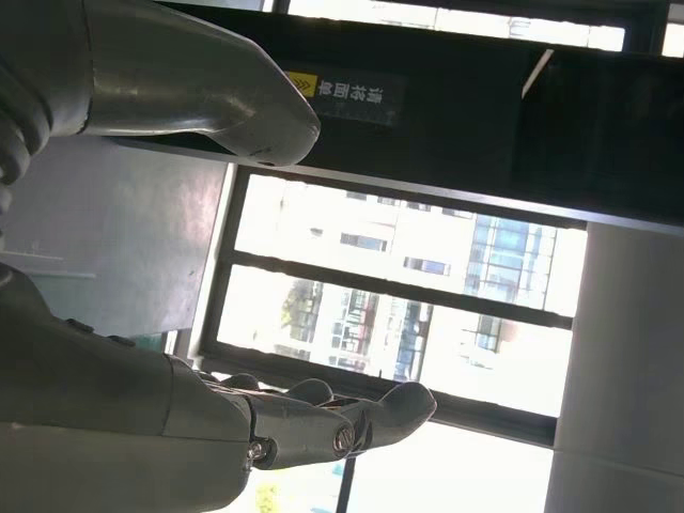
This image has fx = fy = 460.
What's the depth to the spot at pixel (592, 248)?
The spot at pixel (592, 248) lies at roughly 1.492 metres from the camera.

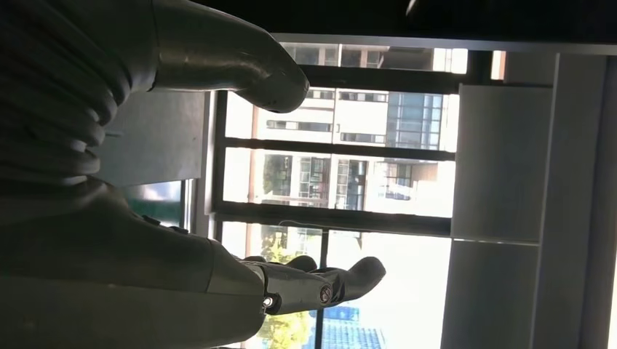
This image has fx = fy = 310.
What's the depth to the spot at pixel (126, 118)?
The spot at pixel (126, 118) lies at roughly 0.487 metres from the camera.

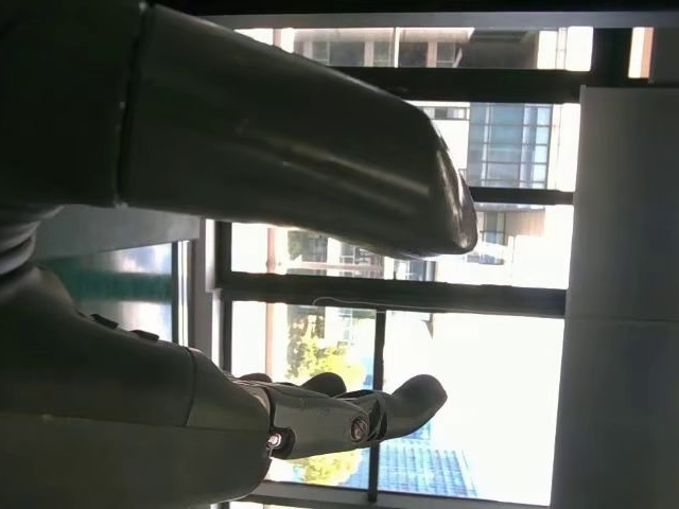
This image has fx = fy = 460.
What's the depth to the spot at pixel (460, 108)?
The spot at pixel (460, 108) lies at roughly 1.711 metres from the camera.

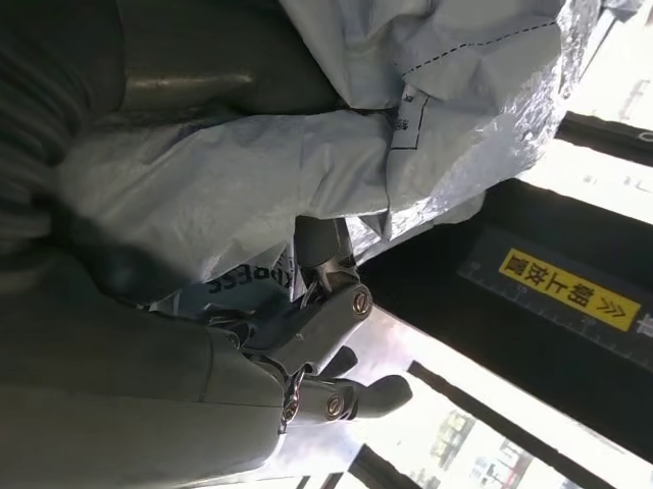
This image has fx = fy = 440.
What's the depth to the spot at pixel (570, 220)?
The spot at pixel (570, 220) lies at roughly 0.292 metres from the camera.

